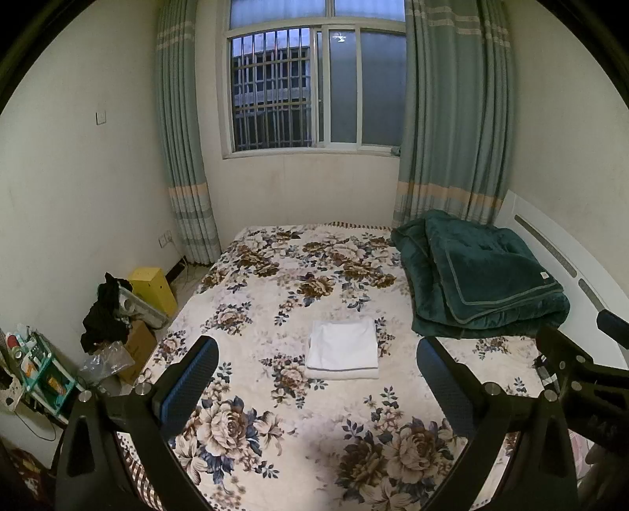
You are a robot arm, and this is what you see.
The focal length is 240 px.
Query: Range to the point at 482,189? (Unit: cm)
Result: 135.7 cm
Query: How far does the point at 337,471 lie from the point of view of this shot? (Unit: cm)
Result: 45.7 cm
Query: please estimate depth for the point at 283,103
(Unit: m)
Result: 1.479 m
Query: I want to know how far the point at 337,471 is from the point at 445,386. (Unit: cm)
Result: 60.8 cm
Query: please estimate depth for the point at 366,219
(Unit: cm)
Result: 170.2 cm
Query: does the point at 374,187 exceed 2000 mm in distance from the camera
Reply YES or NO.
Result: NO
